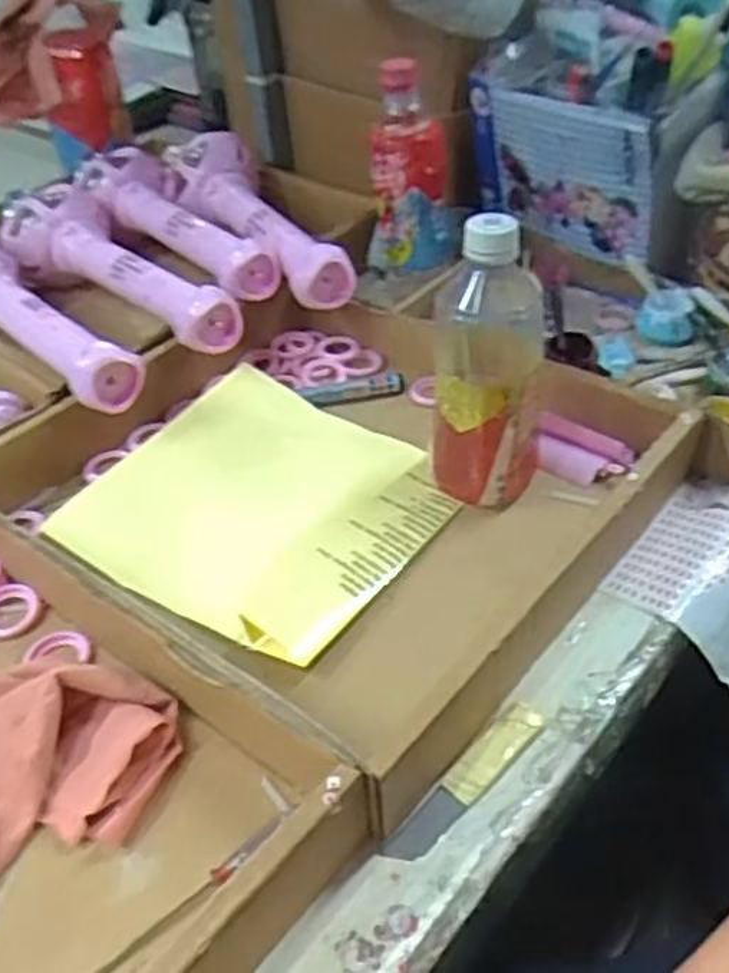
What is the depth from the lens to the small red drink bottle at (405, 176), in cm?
75.8
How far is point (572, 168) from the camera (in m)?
0.757
